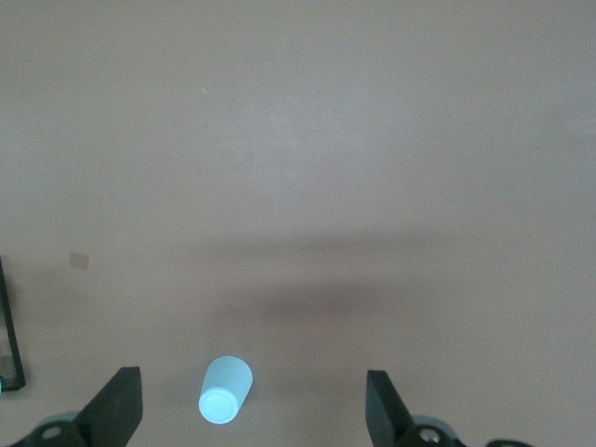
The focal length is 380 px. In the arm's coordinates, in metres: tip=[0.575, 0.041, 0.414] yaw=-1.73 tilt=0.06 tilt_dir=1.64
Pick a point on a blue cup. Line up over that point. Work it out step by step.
Blue cup: at (228, 377)
Going straight down, the gripper lands at: (288, 242)
Error right in the image ≈ -0.090 m
Error up in the image ≈ -0.196 m
Image right, in the arm's axes = (cos(yaw), sin(yaw)) = (cos(-1.73), sin(-1.73)) = (-0.159, -0.987)
Image up, in the arm's axes = (-sin(yaw), cos(yaw)) = (0.987, -0.159)
Move = error right × image right + error up × image up = -0.090 × (-0.159, -0.987) + (-0.196) × (0.987, -0.159) = (-0.179, 0.120) m
New position = tip + move = (0.575, 0.041) + (-0.179, 0.120) = (0.396, 0.161) m
Distance to move = √((-0.179)² + 0.120²) = 0.216 m
Lined up before moving (within 0.02 m)? 0.216 ≥ 0.02, so no
